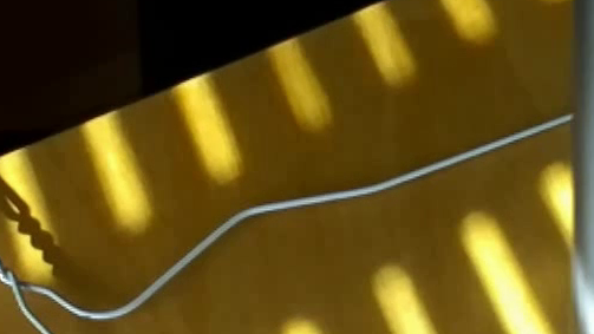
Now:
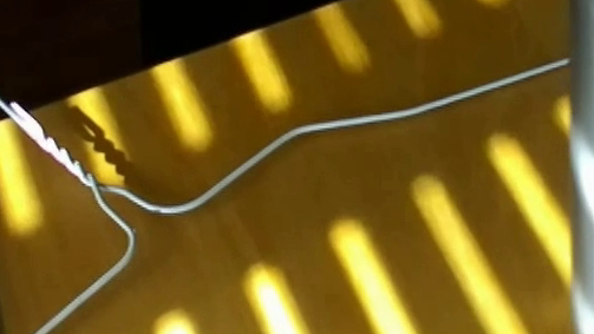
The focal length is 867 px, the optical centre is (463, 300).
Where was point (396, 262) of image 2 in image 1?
out of view
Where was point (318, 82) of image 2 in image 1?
[272, 143]
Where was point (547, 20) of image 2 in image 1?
[540, 62]
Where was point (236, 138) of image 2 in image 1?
[179, 217]
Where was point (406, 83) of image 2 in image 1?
[373, 146]
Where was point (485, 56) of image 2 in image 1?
[466, 111]
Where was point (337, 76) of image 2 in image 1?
[294, 135]
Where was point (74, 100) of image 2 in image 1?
out of view
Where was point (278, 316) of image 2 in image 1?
out of view
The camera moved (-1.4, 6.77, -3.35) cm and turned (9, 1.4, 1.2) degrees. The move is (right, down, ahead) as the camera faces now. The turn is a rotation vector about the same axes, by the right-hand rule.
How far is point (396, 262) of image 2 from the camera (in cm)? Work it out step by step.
In image 1: out of view, so can't triangulate
Estimated depth ≈ 25.7 cm
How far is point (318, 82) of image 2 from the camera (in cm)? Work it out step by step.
In image 1: (272, 143)
Lens distortion: small
With the camera's turn undone = (272, 143) rotated by (-9, -1.4, -1.2) degrees = (251, 285)
Shift in y = 285 − 82 = 203 px
Pixels from centre = 285 − 300 = -15 px
Depth = (focal length × move down − pixels from centre × move ahead) / shift = (867 × 6.77 − (-15) × (-3.35)) / 203 = (5869.59 − 50.25) / 203 = 5819.34 / 203 = 28.7 cm
